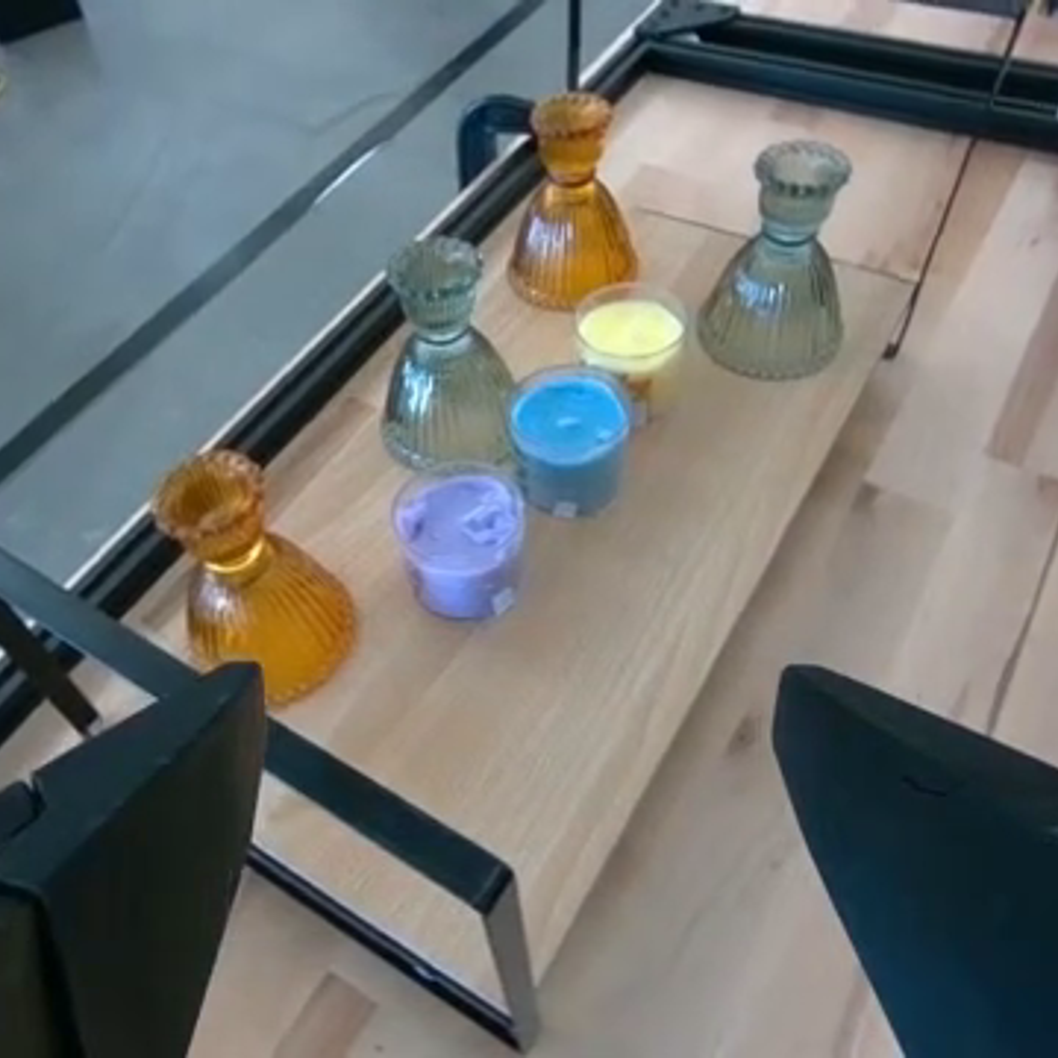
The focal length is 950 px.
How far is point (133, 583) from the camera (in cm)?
46.2
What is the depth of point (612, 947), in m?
0.346
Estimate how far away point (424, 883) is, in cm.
32.4
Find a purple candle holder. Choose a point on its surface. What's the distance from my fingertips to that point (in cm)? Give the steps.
Where the fingertips would meet: at (525, 705), depth ≈ 11.0 cm
Purple candle holder: at (459, 515), depth ≈ 37.5 cm
Ahead = object depth - fingertip depth = 37.5 - 11.0 = 26.5 cm
Right of the fingertips ≈ -0.1 cm
Down from the fingertips ≈ -2.8 cm
Total distance = √(ahead² + right² + down²) = √(26.5² + (-0.1)² + (-2.8)²) = 26.6 cm
